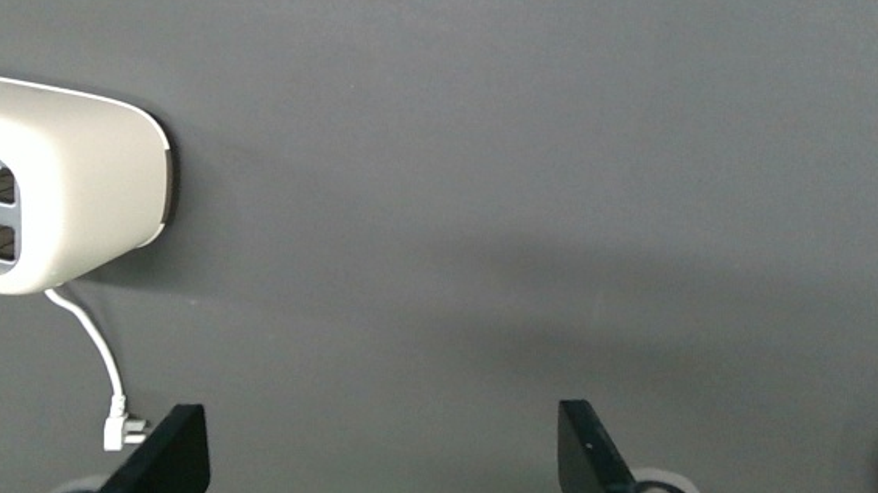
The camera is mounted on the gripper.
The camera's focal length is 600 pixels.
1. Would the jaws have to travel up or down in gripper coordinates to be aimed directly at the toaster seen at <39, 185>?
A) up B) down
A)
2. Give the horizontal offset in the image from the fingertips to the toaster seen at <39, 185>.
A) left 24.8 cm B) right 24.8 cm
A)
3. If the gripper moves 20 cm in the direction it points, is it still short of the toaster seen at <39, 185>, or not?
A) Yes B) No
A)
